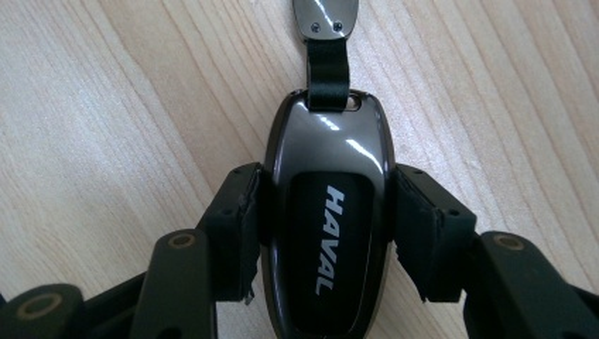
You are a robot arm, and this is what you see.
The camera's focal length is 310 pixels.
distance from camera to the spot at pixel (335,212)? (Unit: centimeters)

7.9 cm

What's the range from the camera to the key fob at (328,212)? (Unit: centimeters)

7.9 cm

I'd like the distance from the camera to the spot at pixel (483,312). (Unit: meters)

0.062 m

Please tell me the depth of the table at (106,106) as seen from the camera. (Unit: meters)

0.107 m

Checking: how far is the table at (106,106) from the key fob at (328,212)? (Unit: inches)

3.4 in

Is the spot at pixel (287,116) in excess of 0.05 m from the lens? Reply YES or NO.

YES

